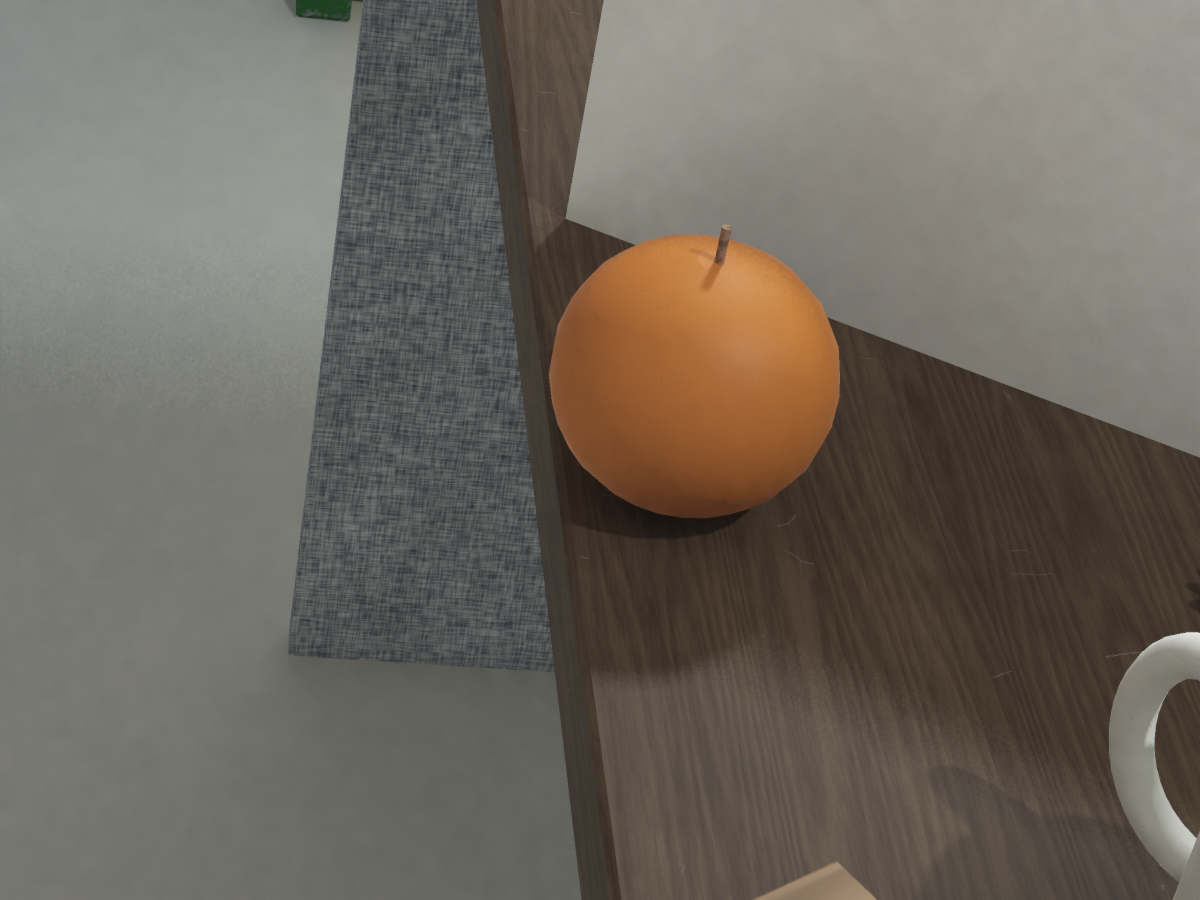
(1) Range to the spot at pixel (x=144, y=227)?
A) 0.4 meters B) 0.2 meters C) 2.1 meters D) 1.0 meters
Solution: C)
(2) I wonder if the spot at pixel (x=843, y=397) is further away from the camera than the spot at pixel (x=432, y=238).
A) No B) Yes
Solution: A)
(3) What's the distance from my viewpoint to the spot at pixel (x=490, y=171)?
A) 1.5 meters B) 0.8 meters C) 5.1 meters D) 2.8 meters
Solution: A)
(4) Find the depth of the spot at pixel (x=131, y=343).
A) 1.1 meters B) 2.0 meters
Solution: B)
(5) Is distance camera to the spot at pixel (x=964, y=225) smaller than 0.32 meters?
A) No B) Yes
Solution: A)
